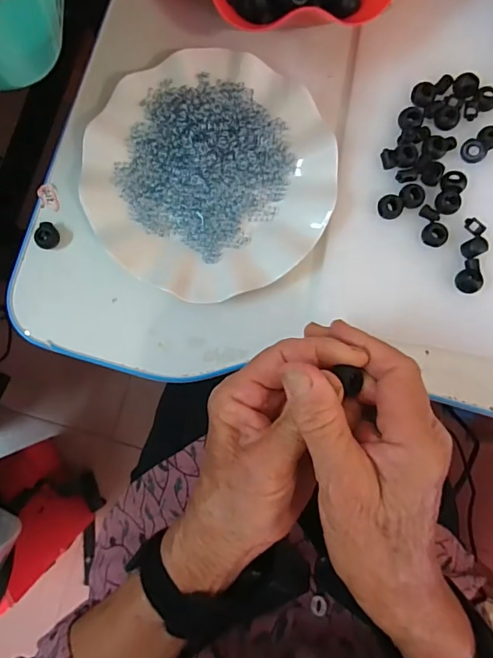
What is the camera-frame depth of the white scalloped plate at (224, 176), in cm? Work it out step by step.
Edge pixels: (80, 176), (337, 176)
Real span across the view: about 19.2 cm
Apparent span = 337 - 80 = 257 px
Focal length: about 460 px
Depth = focal length * real span / apparent span = 460 * 19.2 / 257 = 34.4 cm
